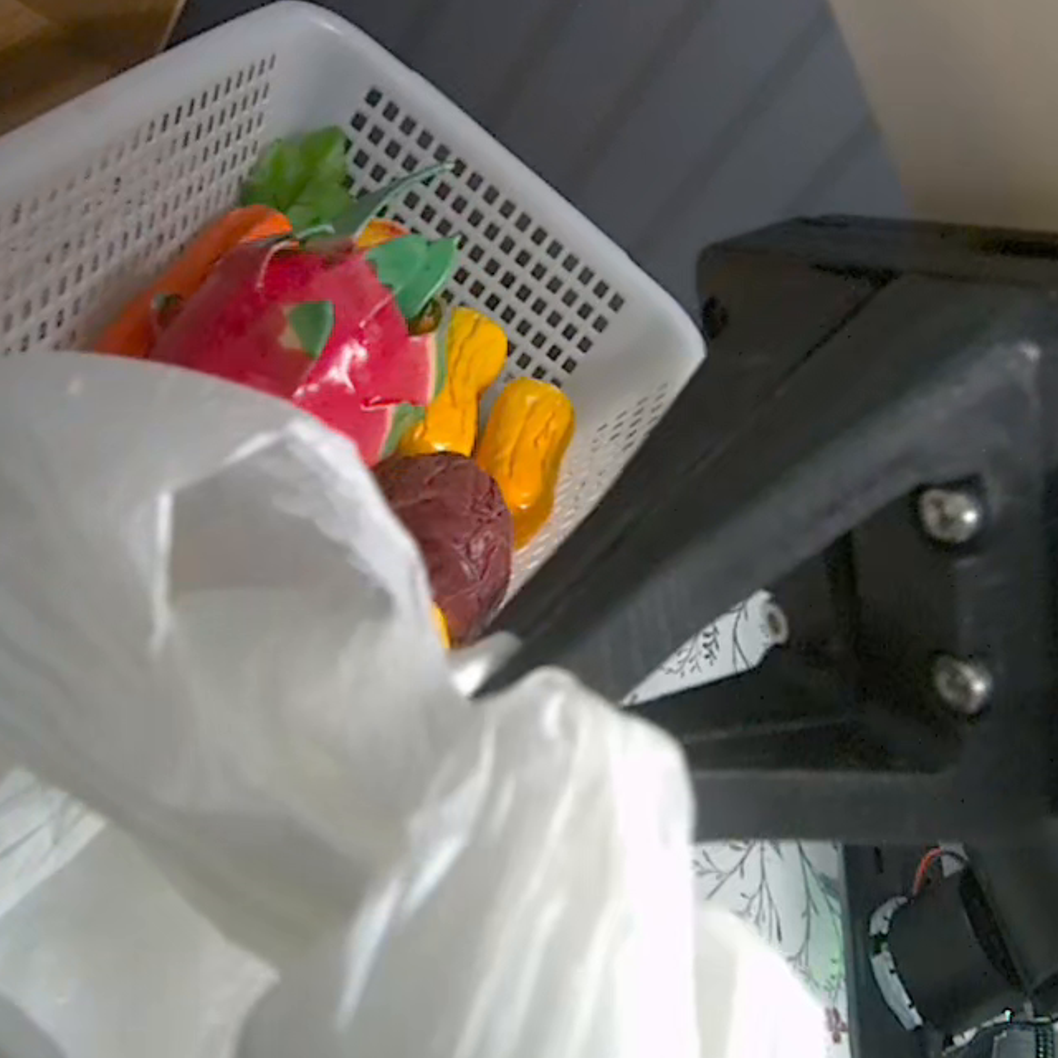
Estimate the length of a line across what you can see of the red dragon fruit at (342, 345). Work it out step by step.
Actual size ≈ 9.7 cm
Edges: (204, 279), (431, 387)
Apparent size = √((431 − 204)² + (387 − 279)²) = 251 px
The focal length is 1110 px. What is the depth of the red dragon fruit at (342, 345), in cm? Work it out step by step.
Depth = focal length × actual size / apparent size = 1110 × 9.7 / 251 = 42.9 cm
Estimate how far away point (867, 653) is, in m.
0.144
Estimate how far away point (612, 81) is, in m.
0.620
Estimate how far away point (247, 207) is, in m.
0.541
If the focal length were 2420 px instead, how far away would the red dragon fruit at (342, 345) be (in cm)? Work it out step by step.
Depth = focal length × actual size / apparent size = 2420 × 9.7 / 251 = 93.5 cm
